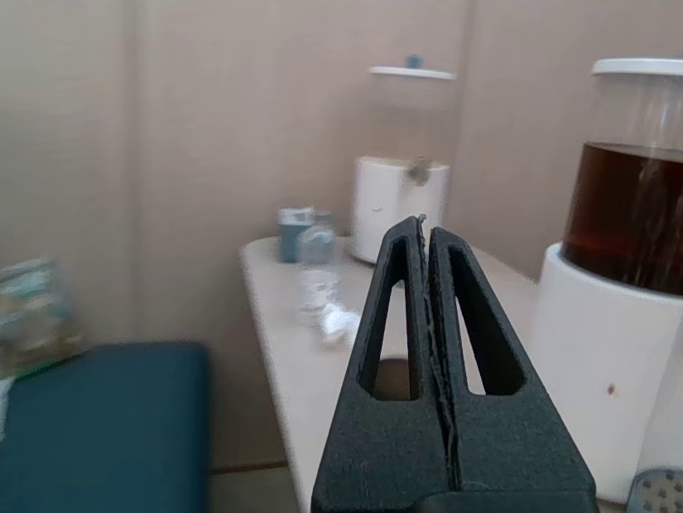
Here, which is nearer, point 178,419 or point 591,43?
point 178,419

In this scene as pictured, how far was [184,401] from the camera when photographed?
1.201 m

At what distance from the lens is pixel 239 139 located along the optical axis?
4.576 ft

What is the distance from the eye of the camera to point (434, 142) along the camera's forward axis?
154.2 cm

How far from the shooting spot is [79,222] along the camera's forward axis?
1349 millimetres

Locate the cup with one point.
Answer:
(393, 378)

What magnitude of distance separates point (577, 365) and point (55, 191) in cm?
122.0

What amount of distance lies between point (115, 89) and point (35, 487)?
0.845m

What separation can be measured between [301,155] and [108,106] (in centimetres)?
47.0

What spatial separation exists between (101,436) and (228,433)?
2.144 feet

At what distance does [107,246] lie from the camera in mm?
1387

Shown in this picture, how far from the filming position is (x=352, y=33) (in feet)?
4.551

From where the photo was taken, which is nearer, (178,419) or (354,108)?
(178,419)

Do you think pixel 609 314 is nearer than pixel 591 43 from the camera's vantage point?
Yes

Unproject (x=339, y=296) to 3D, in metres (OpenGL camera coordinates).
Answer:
(-0.002, -0.080, -1.092)

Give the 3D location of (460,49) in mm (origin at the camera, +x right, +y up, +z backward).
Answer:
(329, 568, -1474)

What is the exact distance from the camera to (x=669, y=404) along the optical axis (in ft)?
1.690

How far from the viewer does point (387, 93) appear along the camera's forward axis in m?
1.252
